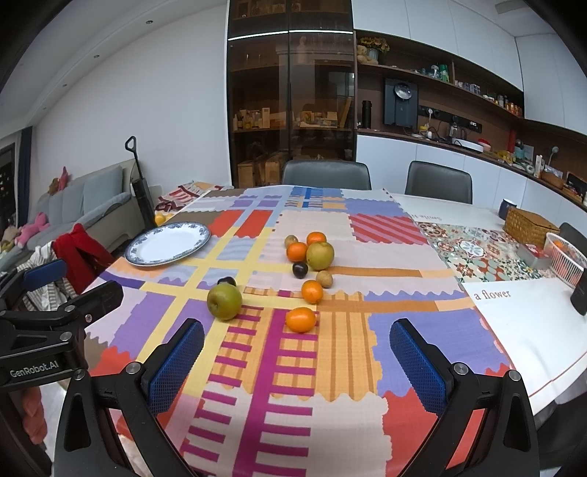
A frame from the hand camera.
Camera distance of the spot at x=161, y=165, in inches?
68.1
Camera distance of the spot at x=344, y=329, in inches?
11.0
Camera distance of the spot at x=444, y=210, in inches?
27.5
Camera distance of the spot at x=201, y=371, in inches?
8.6
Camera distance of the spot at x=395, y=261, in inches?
16.2
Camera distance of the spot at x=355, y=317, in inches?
11.6
